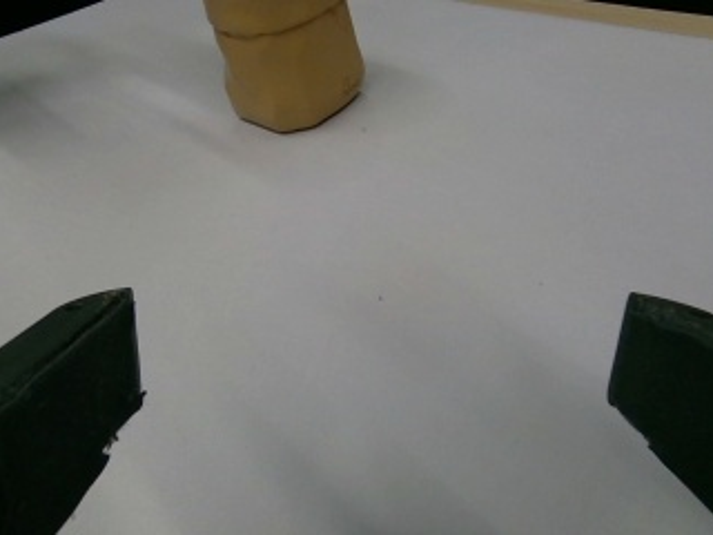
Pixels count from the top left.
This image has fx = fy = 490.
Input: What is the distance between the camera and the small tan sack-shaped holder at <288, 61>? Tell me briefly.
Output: The depth is 252 mm.
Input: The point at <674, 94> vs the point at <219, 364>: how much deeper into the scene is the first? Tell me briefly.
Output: 94 mm more distance.
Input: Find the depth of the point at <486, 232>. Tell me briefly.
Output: Looks like 211 mm.
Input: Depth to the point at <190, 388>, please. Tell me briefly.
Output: That's 170 mm.
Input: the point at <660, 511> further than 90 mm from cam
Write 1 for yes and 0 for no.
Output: 1
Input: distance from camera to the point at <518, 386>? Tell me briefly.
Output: Around 161 mm.
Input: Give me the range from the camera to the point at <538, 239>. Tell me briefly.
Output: Its depth is about 206 mm.
